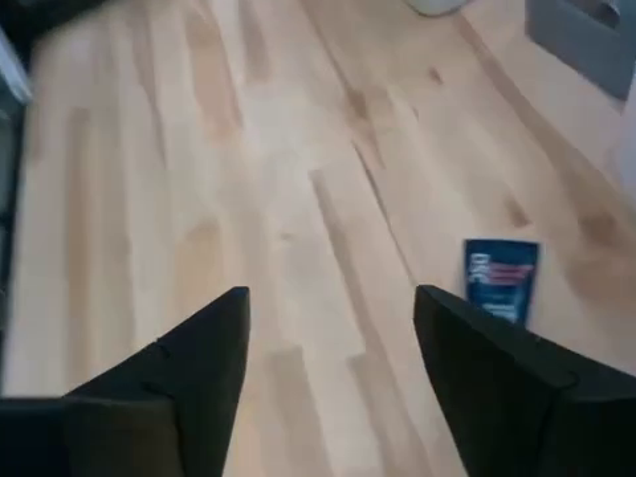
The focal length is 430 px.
which farther the surface at (213,66) or the surface at (493,80)	the surface at (213,66)
which farther the surface at (331,217) or the surface at (362,387)	the surface at (331,217)
sensor-to-surface at (378,288) distance	0.31 meters
the surface at (582,53) camera depth	0.31 meters
the surface at (403,408) range from camera	0.27 meters
the surface at (403,408) → the surface at (331,217) length	0.15 meters
